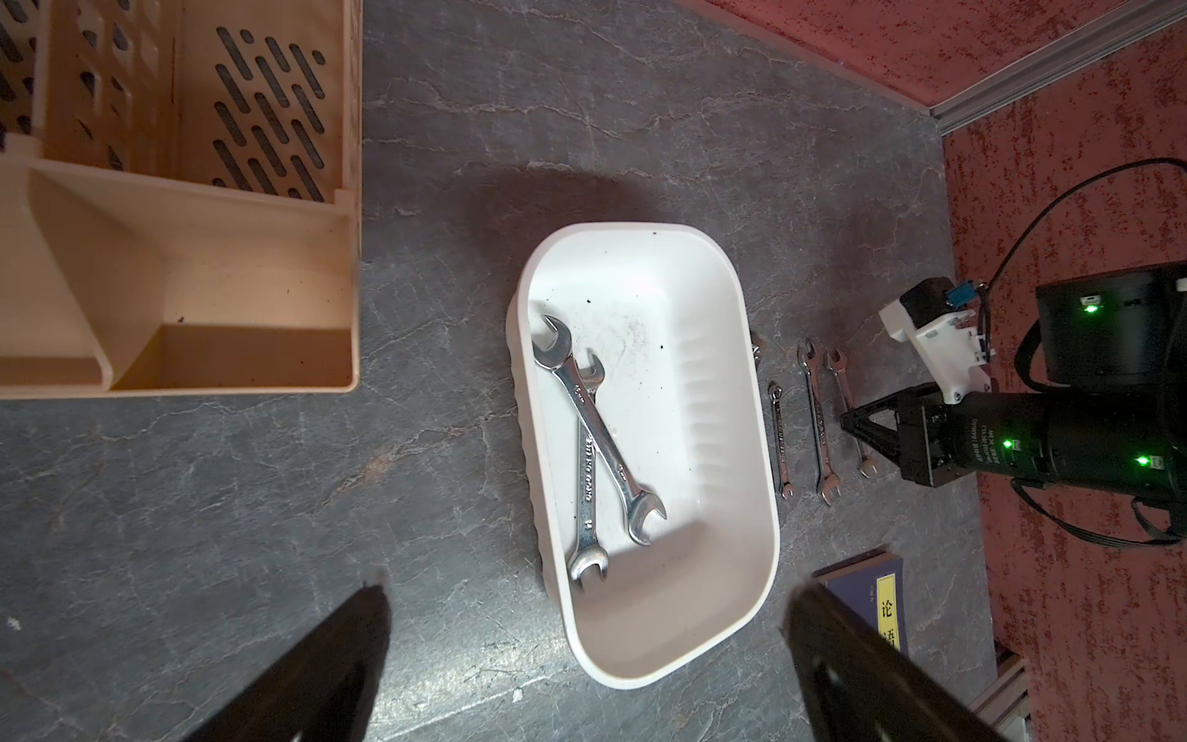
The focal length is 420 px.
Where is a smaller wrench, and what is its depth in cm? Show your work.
Pixel: (810, 359)
Edges: (806, 338), (831, 503)
Span in pixels = sqrt((831 - 806)**2 + (503 - 338)**2) = 167 px
Actual span ~ 15.8 cm
Distance = focal length * actual span / span in pixels = 420 * 15.8 / 167 = 39.7 cm
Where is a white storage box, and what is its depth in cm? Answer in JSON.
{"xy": [640, 287], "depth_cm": 32.8}
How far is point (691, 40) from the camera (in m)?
0.38
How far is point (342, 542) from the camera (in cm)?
22.8
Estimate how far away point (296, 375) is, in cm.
21.7
